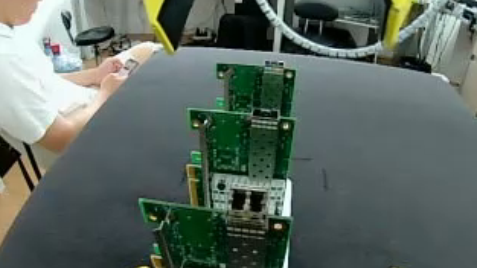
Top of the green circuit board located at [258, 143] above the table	6 inches
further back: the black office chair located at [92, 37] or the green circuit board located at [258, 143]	the black office chair
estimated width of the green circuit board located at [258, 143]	2 inches
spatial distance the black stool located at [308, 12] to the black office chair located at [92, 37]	63 inches
